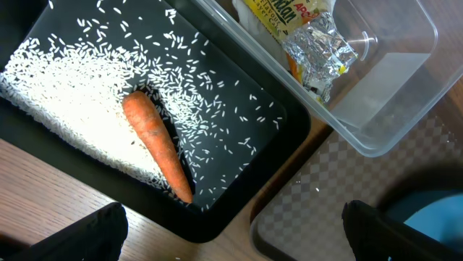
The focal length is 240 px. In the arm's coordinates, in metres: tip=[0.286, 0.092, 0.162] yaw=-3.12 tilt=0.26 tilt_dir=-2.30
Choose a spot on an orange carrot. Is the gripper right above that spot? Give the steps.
Orange carrot: at (155, 146)
Spot straight below the gripper: (204, 120)
Gap right in the image ≈ -0.050 m
Gap up in the image ≈ -0.019 m
Image right, in the arm's axes = (cos(yaw), sin(yaw)) = (cos(-3.12), sin(-3.12)) = (-1.000, -0.022)
Image up, in the arm's axes = (-sin(yaw), cos(yaw)) = (0.022, -1.000)
Move = gap right × image right + gap up × image up = -0.050 × (-1.000, -0.022) + (-0.019) × (0.022, -1.000) = (0.050, 0.020) m
Target = tip + move = (0.286, 0.092) + (0.050, 0.020) = (0.336, 0.112) m
Distance to move = √(0.050² + 0.020²) = 0.054 m
Lined up (within 0.02 m)? 0.054 ≥ 0.02, so no
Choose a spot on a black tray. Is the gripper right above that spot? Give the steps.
Black tray: at (239, 146)
Spot straight below the gripper: (204, 120)
Gap right in the image ≈ 0.039 m
Gap up in the image ≈ -0.031 m
Image right, in the arm's axes = (cos(yaw), sin(yaw)) = (cos(-3.12), sin(-3.12)) = (-1.000, -0.022)
Image up, in the arm's axes = (-sin(yaw), cos(yaw)) = (0.022, -1.000)
Move = gap right × image right + gap up × image up = 0.039 × (-1.000, -0.022) + (-0.031) × (0.022, -1.000) = (-0.040, 0.030) m
Target = tip + move = (0.286, 0.092) + (-0.040, 0.030) = (0.246, 0.122) m
Distance to move = √((-0.040)² + 0.030²) = 0.050 m
Lined up (within 0.02 m)? 0.050 ≥ 0.02, so no
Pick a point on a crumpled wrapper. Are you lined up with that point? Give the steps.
Crumpled wrapper: at (311, 36)
Spot straight below the gripper: (204, 120)
Gap right in the image ≈ 0.097 m
Gap up in the image ≈ 0.085 m
Image right, in the arm's axes = (cos(yaw), sin(yaw)) = (cos(-3.12), sin(-3.12)) = (-1.000, -0.022)
Image up, in the arm's axes = (-sin(yaw), cos(yaw)) = (0.022, -1.000)
Move = gap right × image right + gap up × image up = 0.097 × (-1.000, -0.022) + 0.085 × (0.022, -1.000) = (-0.095, -0.087) m
Target = tip + move = (0.286, 0.092) + (-0.095, -0.087) = (0.191, 0.005) m
Distance to move = √((-0.095)² + (-0.087)²) = 0.129 m
Lined up (within 0.02 m)? 0.129 ≥ 0.02, so no
